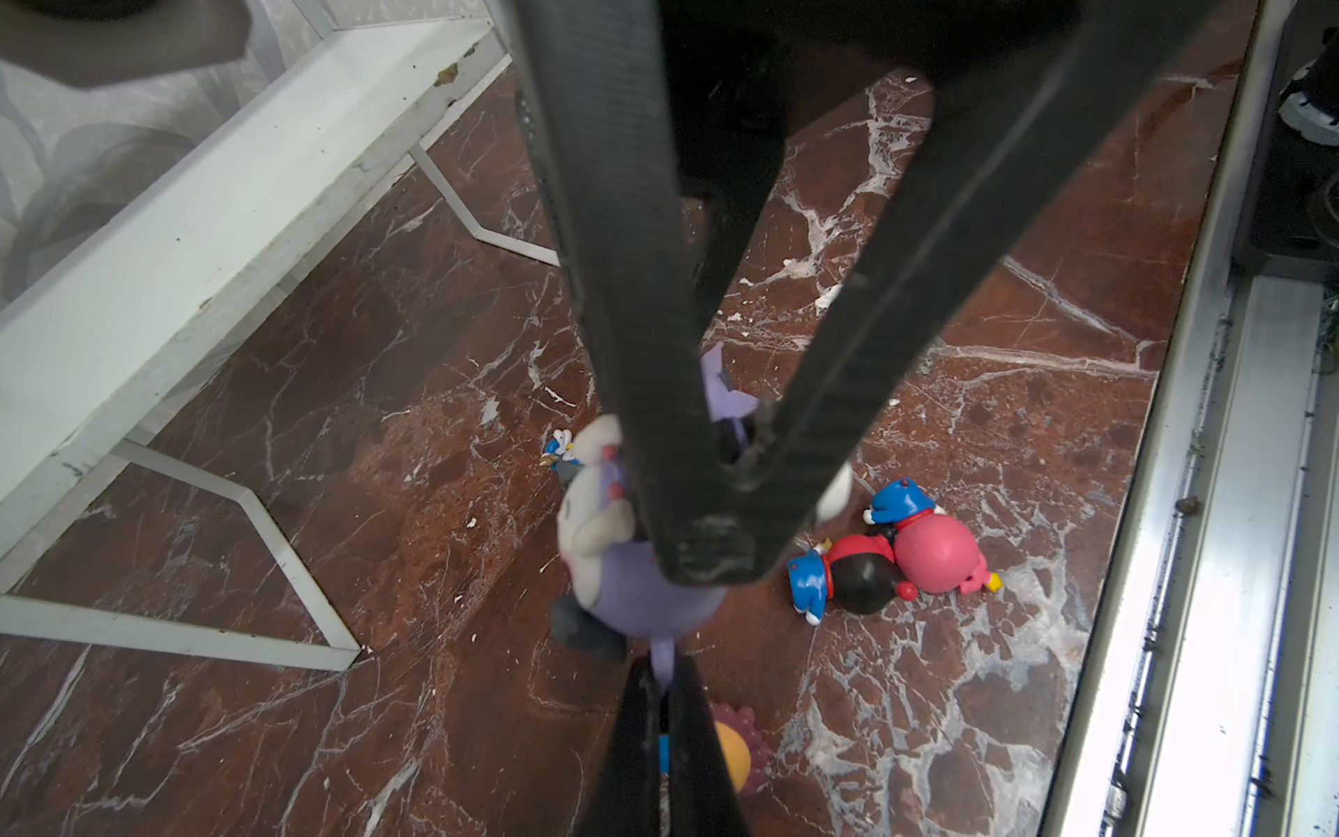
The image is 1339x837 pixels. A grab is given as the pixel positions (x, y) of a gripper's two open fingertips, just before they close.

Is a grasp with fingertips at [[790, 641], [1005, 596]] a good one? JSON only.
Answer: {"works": false, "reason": "slips"}

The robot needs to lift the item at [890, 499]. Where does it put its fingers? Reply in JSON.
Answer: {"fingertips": [[854, 483], [910, 640]]}

